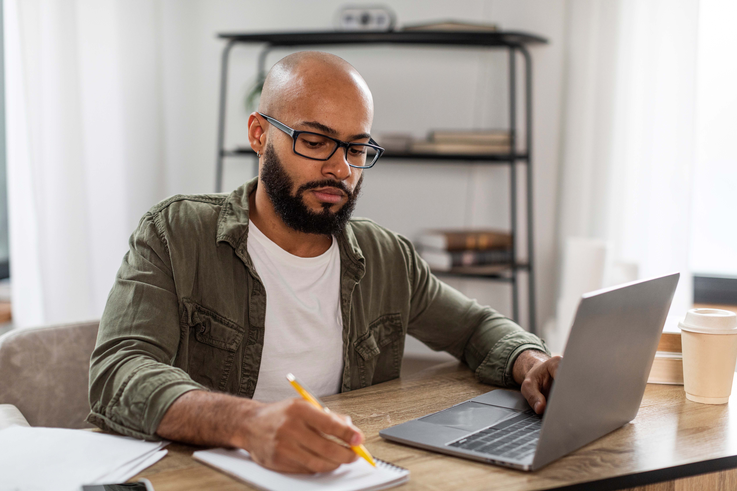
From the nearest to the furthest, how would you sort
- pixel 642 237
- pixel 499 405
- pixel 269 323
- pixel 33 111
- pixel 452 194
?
1. pixel 499 405
2. pixel 269 323
3. pixel 33 111
4. pixel 642 237
5. pixel 452 194

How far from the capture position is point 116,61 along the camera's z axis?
2684 millimetres

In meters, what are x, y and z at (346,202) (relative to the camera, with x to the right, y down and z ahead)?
(-0.05, -0.09, 1.36)

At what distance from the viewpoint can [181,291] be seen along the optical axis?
118 cm

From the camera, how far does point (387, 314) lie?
1466 millimetres

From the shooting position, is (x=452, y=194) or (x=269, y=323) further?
(x=452, y=194)

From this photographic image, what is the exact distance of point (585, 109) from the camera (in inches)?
108

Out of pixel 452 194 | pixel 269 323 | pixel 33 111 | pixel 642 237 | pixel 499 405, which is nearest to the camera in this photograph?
pixel 499 405

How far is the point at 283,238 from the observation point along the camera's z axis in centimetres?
140

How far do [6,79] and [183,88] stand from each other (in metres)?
1.14

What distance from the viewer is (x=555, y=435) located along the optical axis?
0.85m

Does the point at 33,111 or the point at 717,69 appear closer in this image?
the point at 33,111

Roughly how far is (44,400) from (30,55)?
1375mm

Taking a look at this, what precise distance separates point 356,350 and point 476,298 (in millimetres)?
1895

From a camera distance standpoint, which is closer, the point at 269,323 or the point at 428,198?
the point at 269,323

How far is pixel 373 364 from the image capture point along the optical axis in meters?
1.42

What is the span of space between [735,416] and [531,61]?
2109 mm

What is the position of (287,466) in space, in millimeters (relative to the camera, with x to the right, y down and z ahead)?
(-98, 270, 794)

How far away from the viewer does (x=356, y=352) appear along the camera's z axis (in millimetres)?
1384

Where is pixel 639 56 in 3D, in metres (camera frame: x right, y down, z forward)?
(1.07, -0.75, 2.58)

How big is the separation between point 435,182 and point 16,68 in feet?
5.82

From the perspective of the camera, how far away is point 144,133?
296cm

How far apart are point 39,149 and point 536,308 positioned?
217 cm
